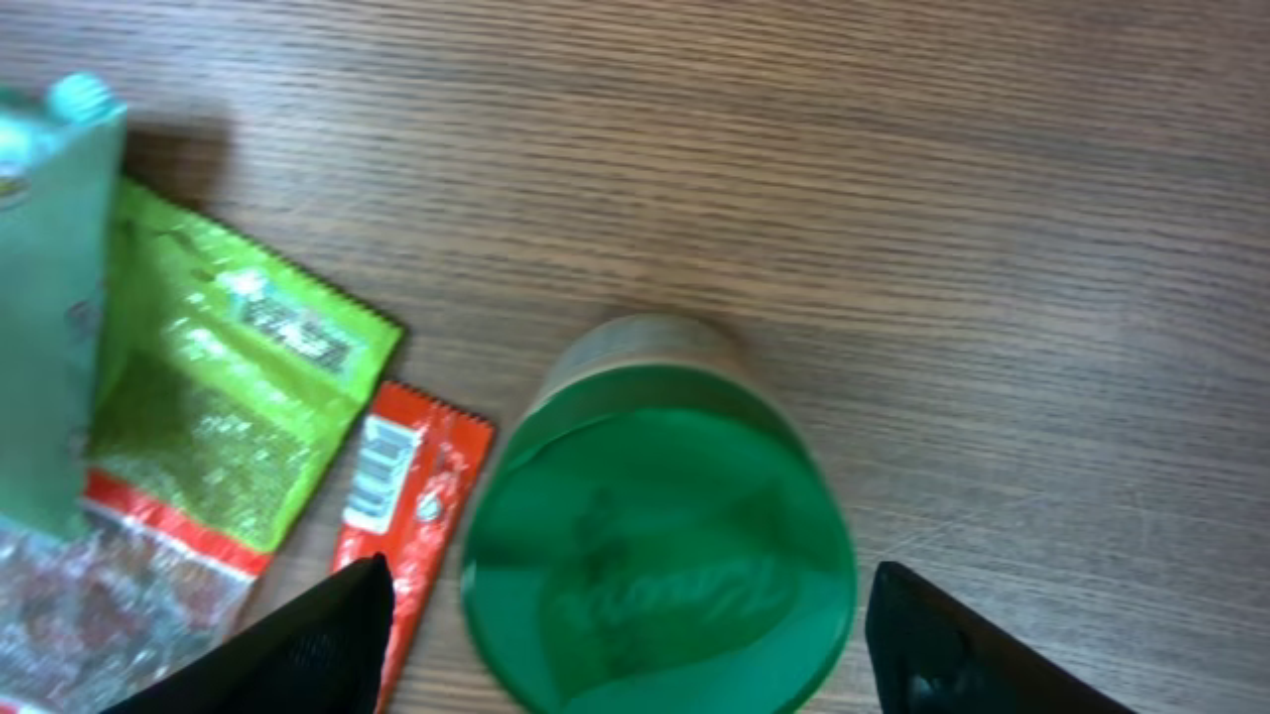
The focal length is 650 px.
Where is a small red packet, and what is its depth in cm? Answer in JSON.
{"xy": [425, 439], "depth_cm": 18.5}
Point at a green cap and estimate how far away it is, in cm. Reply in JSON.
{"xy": [659, 562], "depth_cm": 10.2}
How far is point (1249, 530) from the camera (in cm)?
18.6
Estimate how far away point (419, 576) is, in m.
0.193
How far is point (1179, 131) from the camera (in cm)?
16.2
